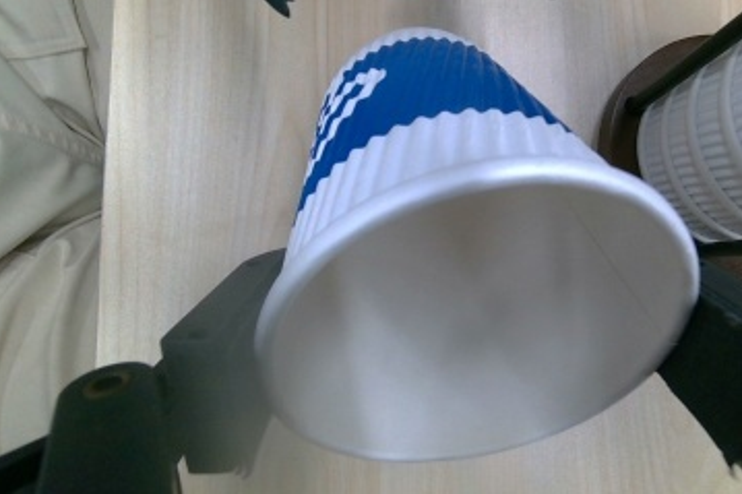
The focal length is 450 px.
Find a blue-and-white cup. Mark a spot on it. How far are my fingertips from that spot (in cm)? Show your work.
Where the fingertips would meet: at (462, 271), depth ≈ 11.2 cm
Blue-and-white cup: at (480, 300), depth ≈ 9.5 cm
Ahead = object depth − fingertip depth = 9.5 − 11.2 = -1.7 cm
Right of the fingertips ≈ 0.3 cm
Down from the fingertips ≈ 0.5 cm
Distance = √(ahead² + right² + down²) = √((-1.7)² + 0.3² + 0.5²) = 1.8 cm
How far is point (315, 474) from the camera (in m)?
0.172
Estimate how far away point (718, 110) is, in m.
0.139
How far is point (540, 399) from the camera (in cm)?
9.2
